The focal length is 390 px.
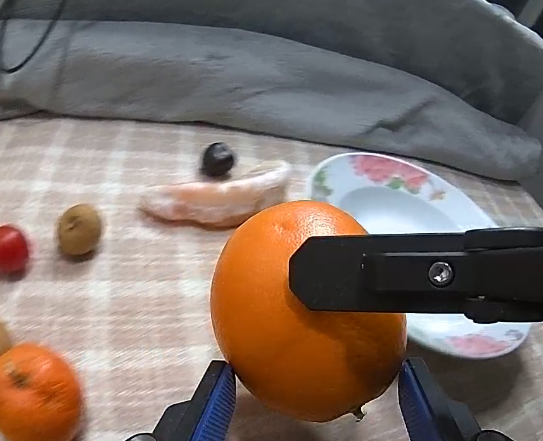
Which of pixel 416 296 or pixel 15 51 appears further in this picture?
pixel 15 51

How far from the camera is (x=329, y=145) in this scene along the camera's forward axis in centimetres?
35.8

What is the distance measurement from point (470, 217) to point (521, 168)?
0.752 feet

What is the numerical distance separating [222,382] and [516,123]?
538 millimetres

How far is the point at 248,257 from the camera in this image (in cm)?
11.4

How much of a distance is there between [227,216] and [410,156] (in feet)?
0.81

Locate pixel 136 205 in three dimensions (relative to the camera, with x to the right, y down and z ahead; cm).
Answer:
(-8.3, -1.0, 22.9)

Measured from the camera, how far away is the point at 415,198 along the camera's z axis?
0.970 ft

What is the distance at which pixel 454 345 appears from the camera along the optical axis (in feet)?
0.59

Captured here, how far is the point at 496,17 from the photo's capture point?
1.127 feet

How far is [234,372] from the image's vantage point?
0.12 m

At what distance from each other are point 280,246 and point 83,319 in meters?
0.11

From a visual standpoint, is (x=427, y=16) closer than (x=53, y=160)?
No

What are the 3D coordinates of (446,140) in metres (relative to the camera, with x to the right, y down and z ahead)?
(0.188, -0.092, 0.391)

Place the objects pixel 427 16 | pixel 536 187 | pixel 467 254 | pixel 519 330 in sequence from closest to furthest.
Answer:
pixel 467 254 → pixel 519 330 → pixel 427 16 → pixel 536 187

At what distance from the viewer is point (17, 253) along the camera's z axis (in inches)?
6.36

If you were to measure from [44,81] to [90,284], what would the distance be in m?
0.17

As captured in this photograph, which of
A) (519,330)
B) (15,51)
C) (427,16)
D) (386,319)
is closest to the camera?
(386,319)

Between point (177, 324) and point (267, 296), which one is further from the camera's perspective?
point (177, 324)

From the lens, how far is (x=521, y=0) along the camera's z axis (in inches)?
43.06

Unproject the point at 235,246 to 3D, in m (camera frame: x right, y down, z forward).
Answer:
(-0.011, 0.008, 0.121)

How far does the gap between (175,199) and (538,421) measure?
26.8cm

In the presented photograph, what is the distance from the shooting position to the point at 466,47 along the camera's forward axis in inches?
14.51
